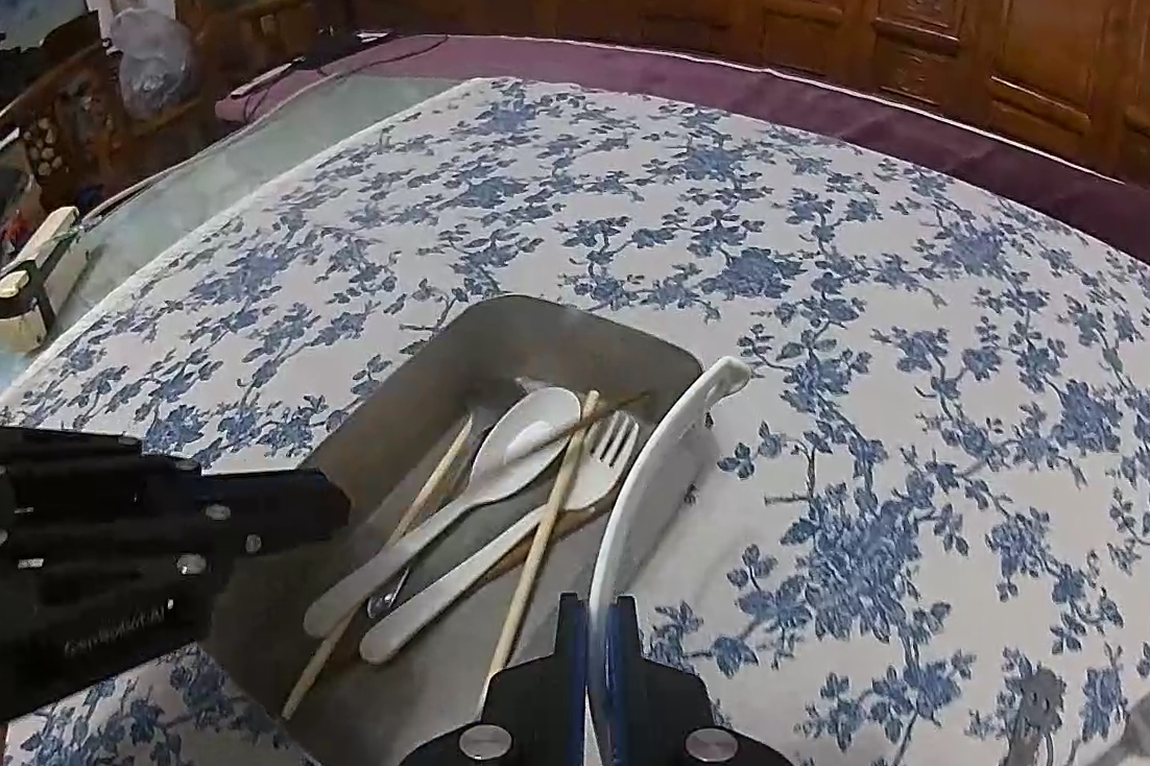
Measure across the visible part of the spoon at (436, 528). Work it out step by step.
True span ≈ 14.3 cm
Opposite edges: (344, 620), (573, 394)
Span in pixels = √((573 - 344)² + (620 - 394)²) = 322 px
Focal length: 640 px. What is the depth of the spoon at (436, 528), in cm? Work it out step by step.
Depth = focal length · true span / span in pixels = 640 · 14.3 / 322 = 28.4 cm
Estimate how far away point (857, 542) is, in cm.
26.1
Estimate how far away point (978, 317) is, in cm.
35.8
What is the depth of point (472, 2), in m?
1.312
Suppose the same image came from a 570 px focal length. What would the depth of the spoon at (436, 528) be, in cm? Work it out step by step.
Depth = focal length · true span / span in pixels = 570 · 14.3 / 322 = 25.3 cm
